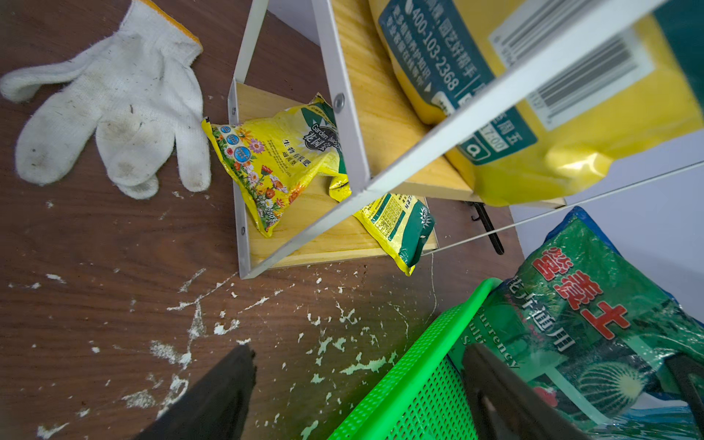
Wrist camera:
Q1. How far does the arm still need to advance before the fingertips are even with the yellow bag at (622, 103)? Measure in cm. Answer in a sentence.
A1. For the fingertips to be even with the yellow bag at (622, 103), the arm must advance 1.8 centimetres.

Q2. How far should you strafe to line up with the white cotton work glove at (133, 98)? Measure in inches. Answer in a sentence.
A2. To be in line with the white cotton work glove at (133, 98), the fingertips should slide 7.8 inches left.

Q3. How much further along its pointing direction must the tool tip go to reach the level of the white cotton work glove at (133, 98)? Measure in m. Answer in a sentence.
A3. The forward offset of the white cotton work glove at (133, 98) from the gripper's fingertips along the approach axis is 0.180 metres.

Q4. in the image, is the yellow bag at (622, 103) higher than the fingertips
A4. Yes.

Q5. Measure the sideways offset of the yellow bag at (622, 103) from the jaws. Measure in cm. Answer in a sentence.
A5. Taken left-right from the claw, the yellow bag at (622, 103) is located 8.0 centimetres right.

